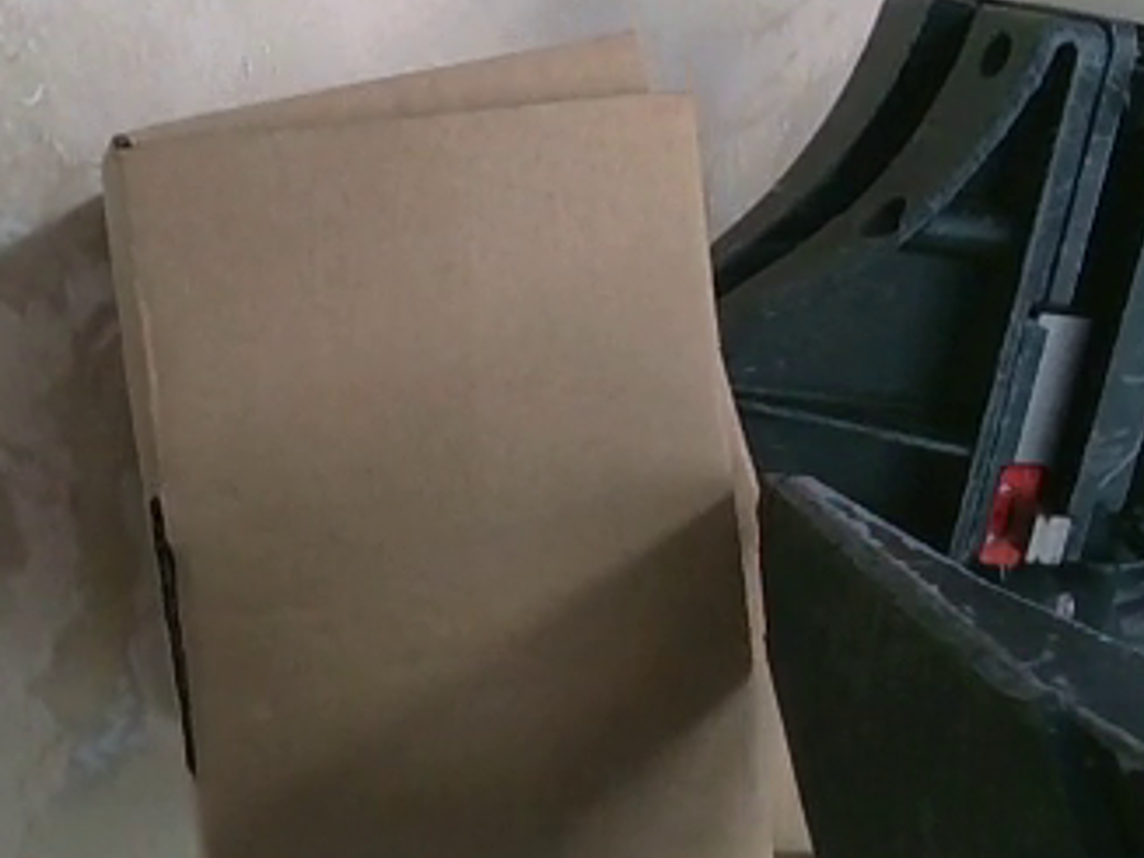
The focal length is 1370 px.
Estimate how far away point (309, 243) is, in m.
0.14
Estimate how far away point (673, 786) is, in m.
0.14
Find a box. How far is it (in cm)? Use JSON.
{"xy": [442, 436], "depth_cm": 13.9}
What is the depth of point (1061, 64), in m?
0.23
